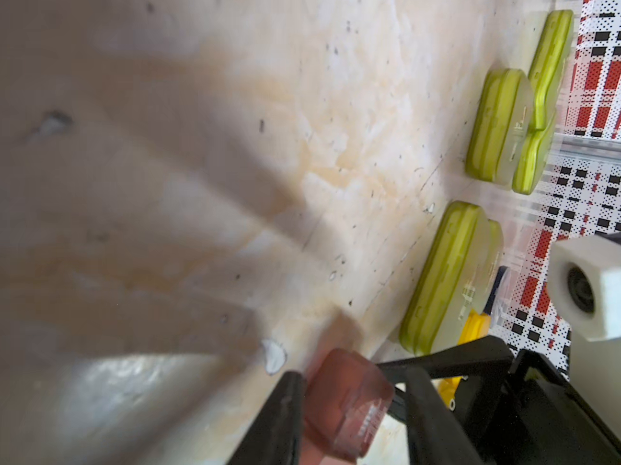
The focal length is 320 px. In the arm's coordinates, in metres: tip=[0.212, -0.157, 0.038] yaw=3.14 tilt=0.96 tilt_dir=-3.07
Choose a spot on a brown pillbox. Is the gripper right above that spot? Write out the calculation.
Brown pillbox: at (345, 413)
Spot straight below the gripper: (286, 343)
Gap right in the image: about 0.006 m
Gap up in the image: about -0.023 m
Image right, in the arm's axes = (cos(yaw), sin(yaw)) = (cos(3.14), sin(3.14)) = (-1.000, 0.002)
Image up, in the arm's axes = (-sin(yaw), cos(yaw)) = (-0.002, -1.000)
Move = gap right * image right + gap up * image up = 0.006 * (-1.000, 0.002) + (-0.023) * (-0.002, -1.000) = (-0.006, 0.023) m
New position = tip + move = (0.212, -0.157) + (-0.006, 0.023) = (0.206, -0.134) m
Length of the move = sqrt((-0.006)^2 + 0.023^2) = 0.024 m
Lined up (within 0.02 m)? 0.024 >= 0.02, so no
